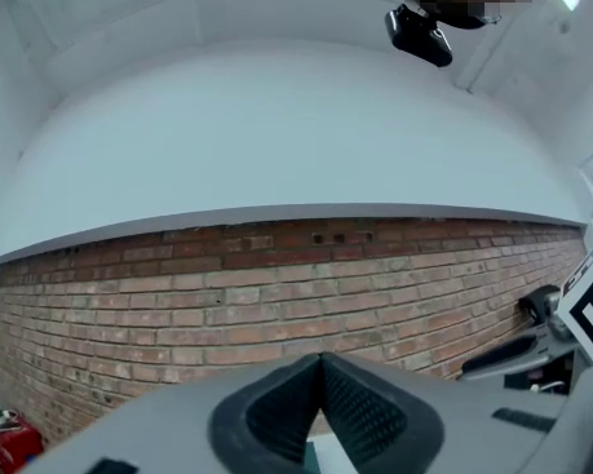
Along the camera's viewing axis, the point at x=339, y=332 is 20.9 in out.
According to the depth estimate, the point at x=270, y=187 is 22.6 in from the camera.
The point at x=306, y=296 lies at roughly 22.7 in from the camera.
